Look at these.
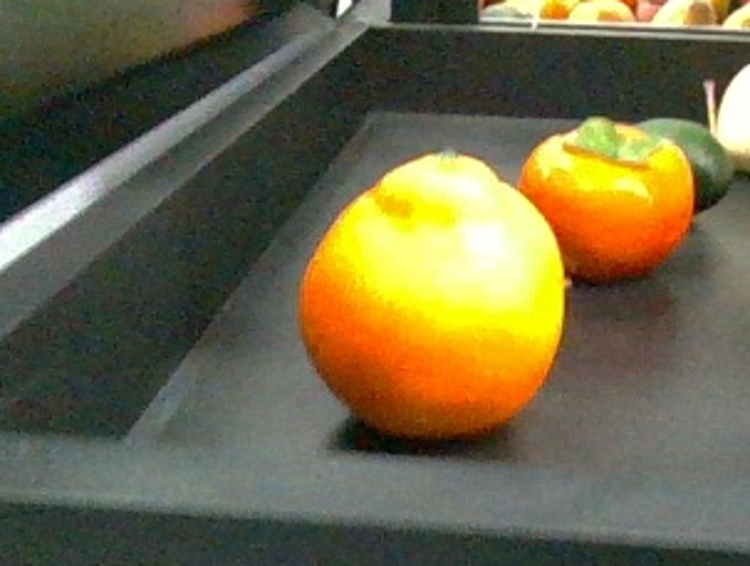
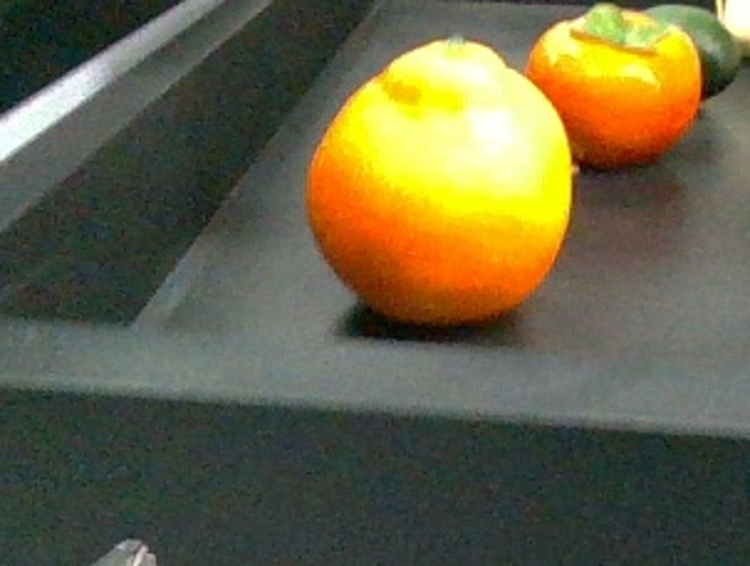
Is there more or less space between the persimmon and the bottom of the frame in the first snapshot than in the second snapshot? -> less
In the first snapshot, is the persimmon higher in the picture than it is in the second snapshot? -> no
